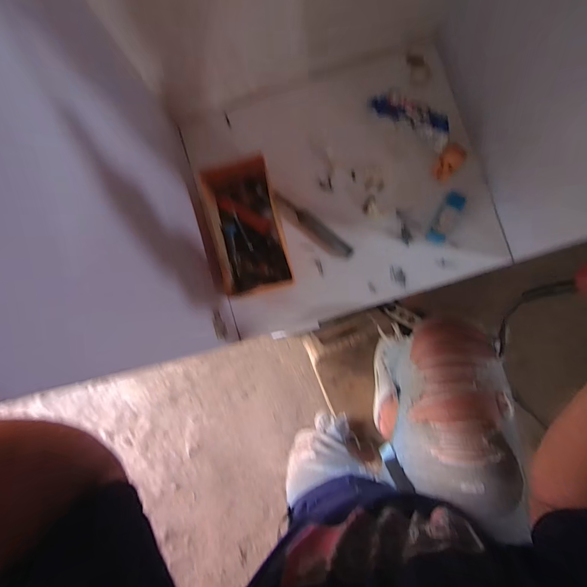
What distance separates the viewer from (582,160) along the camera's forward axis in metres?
0.46

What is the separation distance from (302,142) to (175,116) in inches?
9.89

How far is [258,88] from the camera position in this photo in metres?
0.65

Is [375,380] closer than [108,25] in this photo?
No

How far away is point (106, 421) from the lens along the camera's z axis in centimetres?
146.5

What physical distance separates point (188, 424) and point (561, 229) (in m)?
1.52

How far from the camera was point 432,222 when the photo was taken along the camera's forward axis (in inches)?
23.45

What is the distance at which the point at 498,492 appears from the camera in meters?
0.43

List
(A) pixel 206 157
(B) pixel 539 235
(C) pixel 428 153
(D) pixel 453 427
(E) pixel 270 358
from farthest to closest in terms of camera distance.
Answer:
1. (E) pixel 270 358
2. (A) pixel 206 157
3. (C) pixel 428 153
4. (B) pixel 539 235
5. (D) pixel 453 427

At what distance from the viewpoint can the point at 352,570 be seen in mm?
280

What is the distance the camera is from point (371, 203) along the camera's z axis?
24.38 inches

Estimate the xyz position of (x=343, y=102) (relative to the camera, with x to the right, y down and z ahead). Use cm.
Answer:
(9.8, -37.3, 63.6)

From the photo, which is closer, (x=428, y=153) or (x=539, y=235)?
(x=539, y=235)

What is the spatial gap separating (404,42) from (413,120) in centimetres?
12.8

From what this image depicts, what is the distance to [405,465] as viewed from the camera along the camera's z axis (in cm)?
52.6

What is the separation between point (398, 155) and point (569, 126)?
0.860 ft

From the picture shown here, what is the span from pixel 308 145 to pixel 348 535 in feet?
2.08

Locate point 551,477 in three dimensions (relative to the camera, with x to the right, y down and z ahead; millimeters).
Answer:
(289, 206, 345)

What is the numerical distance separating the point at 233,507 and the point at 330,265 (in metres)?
1.42

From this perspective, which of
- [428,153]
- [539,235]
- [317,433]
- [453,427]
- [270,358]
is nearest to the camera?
[453,427]

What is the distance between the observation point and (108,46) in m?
0.46

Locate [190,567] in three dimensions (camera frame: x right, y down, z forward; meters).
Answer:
(-0.480, 1.278, 1.478)

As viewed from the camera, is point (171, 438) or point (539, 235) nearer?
point (539, 235)
